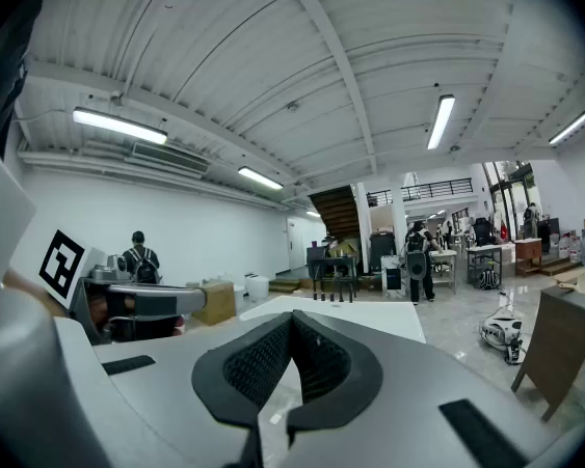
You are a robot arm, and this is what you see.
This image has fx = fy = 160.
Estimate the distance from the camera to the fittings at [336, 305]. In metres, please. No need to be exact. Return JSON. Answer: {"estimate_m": 1.5}
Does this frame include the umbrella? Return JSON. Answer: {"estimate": false}
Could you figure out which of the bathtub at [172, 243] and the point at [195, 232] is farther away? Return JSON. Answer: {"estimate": null}
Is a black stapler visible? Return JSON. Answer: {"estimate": false}
